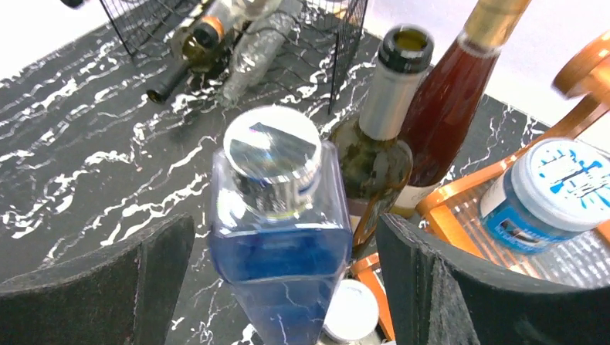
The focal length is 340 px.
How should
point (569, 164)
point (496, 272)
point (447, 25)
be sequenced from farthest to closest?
point (447, 25) > point (569, 164) > point (496, 272)

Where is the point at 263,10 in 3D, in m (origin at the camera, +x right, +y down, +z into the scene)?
(-0.058, -0.227, 0.473)

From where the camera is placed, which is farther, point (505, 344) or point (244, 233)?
point (244, 233)

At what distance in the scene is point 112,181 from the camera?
45.5cm

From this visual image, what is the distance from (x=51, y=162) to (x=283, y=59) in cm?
39.0

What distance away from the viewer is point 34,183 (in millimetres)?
449

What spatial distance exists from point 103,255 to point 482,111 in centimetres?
59.1

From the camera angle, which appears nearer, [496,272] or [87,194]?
[496,272]

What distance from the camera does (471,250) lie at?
0.257 m

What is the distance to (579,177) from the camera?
8.66 inches

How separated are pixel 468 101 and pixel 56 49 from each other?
2.194 ft

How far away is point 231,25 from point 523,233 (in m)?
0.375

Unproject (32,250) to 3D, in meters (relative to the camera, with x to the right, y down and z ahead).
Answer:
(-0.333, 0.095, 0.401)

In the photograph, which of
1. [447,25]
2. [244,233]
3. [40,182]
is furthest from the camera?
[447,25]

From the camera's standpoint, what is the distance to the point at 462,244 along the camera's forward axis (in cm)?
25.9

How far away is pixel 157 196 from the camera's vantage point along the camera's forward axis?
0.446 m

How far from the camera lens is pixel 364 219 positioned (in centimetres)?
29.4

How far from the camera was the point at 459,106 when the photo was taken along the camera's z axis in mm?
271

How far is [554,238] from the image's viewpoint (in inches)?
9.13

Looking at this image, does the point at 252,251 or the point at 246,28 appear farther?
the point at 246,28

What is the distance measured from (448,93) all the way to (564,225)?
123mm

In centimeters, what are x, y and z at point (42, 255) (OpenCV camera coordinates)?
(-32.0, 10.1, 39.9)

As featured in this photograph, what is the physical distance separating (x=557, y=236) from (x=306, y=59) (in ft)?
1.554
